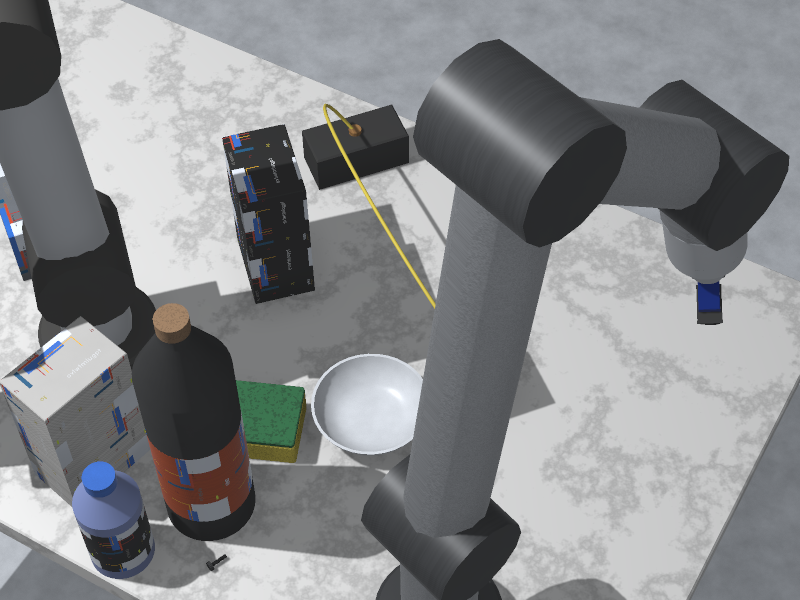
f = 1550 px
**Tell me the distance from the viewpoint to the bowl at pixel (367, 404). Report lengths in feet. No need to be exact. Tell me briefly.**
Roughly 5ft from the viewpoint.

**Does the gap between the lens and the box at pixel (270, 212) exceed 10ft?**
No.

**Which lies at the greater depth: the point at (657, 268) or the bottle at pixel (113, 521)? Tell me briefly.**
The point at (657, 268), by depth.

